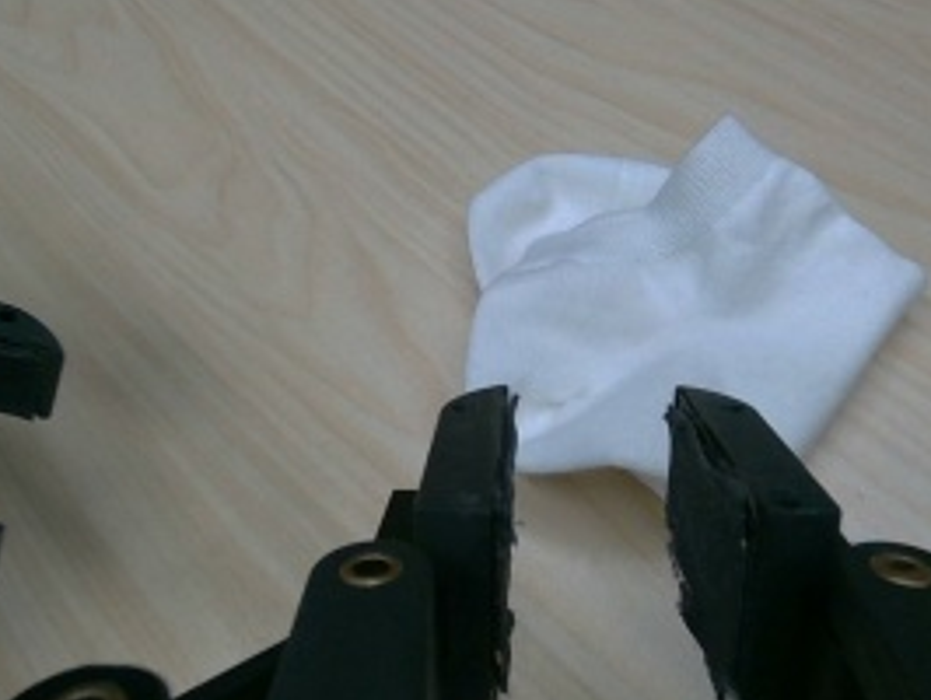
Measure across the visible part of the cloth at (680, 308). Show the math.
Physical size ≈ 10.0 cm
Endpoints: (471, 350), (907, 263)
Size in pixels = √((907 - 471)² + (350 - 263)²) = 445 px
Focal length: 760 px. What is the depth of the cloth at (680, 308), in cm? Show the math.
Depth = focal length × physical size / size in pixels = 760 × 10.0 / 445 = 17.1 cm
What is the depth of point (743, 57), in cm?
22.8
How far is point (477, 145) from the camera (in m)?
0.22
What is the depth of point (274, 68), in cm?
24.7
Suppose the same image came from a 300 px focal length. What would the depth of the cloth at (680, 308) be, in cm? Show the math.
Depth = focal length × physical size / size in pixels = 300 × 10.0 / 445 = 6.7 cm
